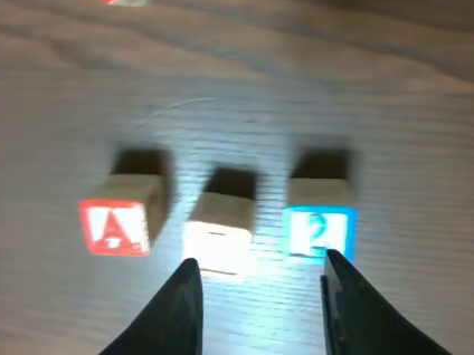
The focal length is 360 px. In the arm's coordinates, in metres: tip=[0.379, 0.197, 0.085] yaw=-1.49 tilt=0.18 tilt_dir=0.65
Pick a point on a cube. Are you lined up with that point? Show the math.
Cube: pixel (319, 211)
Spot straight below the gripper: (271, 171)
Offset right in the image ≈ 0.022 m
Offset up in the image ≈ -0.008 m
Image right, in the arm's axes = (cos(yaw), sin(yaw)) = (cos(-1.49), sin(-1.49)) = (0.081, -0.997)
Image up, in the arm's axes = (-sin(yaw), cos(yaw)) = (0.997, 0.081)
Move = offset right * image right + offset up * image up = 0.022 * (0.081, -0.997) + (-0.008) * (0.997, 0.081) = (-0.006, -0.023) m
Goal = tip + move = (0.379, 0.197) + (-0.006, -0.023) = (0.373, 0.174) m
Length of the move = sqrt((-0.006)^2 + (-0.023)^2) = 0.024 m
Lined up (within 0.02 m)? 0.024 >= 0.02, so no
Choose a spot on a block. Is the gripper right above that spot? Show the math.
Block: pixel (123, 205)
Spot straight below the gripper: (271, 171)
Offset right in the image ≈ -0.065 m
Offset up in the image ≈ -0.010 m
Image right, in the arm's axes = (cos(yaw), sin(yaw)) = (cos(-1.49), sin(-1.49)) = (0.081, -0.997)
Image up, in the arm's axes = (-sin(yaw), cos(yaw)) = (0.997, 0.081)
Move = offset right * image right + offset up * image up = -0.065 * (0.081, -0.997) + (-0.010) * (0.997, 0.081) = (-0.015, 0.064) m
Goal = tip + move = (0.379, 0.197) + (-0.015, 0.064) = (0.364, 0.261) m
Length of the move = sqrt((-0.015)^2 + 0.064^2) = 0.066 m
Lined up (within 0.02 m)? 0.066 >= 0.02, so no
